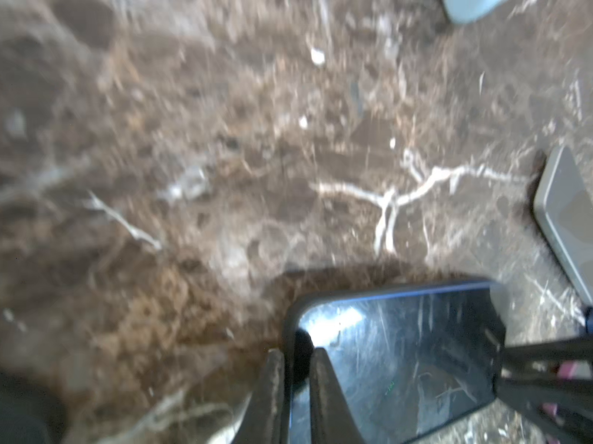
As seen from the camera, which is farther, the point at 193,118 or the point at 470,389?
the point at 470,389

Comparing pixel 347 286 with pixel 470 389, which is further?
pixel 470 389

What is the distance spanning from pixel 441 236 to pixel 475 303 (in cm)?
3.8

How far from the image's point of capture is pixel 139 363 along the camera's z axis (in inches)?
3.23

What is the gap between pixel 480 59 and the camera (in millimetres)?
176

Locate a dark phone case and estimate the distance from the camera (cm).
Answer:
[291, 319], 9.4 cm

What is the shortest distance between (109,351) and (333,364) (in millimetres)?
79

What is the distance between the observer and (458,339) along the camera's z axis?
136 mm

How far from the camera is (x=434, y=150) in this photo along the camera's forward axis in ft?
0.496

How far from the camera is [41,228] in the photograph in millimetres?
72

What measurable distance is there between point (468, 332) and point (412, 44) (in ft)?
0.515

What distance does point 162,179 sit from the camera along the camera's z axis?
87mm

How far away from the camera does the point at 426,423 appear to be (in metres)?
0.127

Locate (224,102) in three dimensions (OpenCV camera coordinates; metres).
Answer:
(-0.028, -0.043, 0.097)

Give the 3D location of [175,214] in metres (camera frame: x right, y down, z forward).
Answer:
(-0.043, -0.002, 0.088)

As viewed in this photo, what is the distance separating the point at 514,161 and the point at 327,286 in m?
0.187

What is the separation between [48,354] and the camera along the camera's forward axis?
72 millimetres
